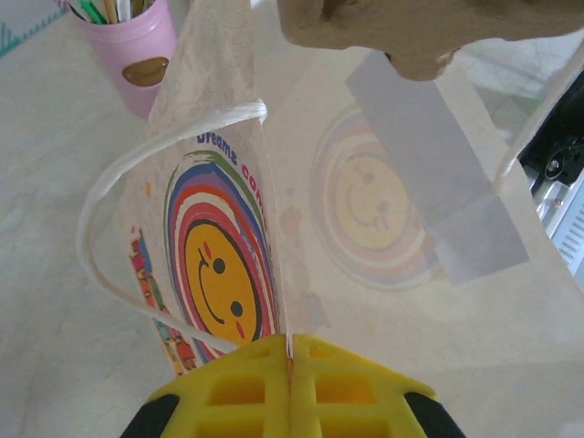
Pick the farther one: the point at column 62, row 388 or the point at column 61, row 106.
the point at column 61, row 106
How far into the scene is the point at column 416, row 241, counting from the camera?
40.4 cm
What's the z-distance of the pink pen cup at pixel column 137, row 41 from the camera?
39.8 cm
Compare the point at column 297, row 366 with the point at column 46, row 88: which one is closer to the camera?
the point at column 297, row 366
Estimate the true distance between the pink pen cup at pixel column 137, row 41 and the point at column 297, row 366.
43.2 cm
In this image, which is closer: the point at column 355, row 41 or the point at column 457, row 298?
the point at column 355, row 41
